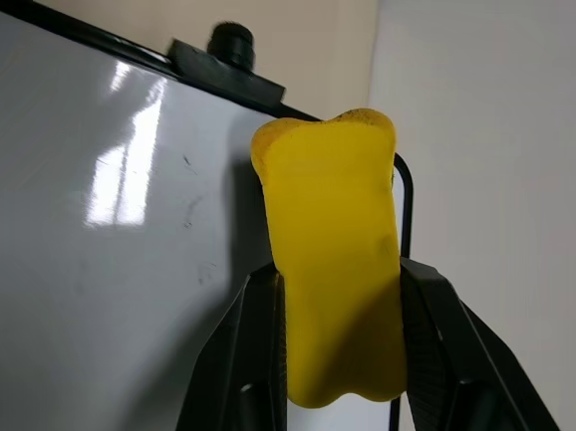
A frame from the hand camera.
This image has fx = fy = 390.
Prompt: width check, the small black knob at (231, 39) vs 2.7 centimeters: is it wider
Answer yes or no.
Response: no

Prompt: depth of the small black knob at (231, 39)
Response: approximately 97 millimeters

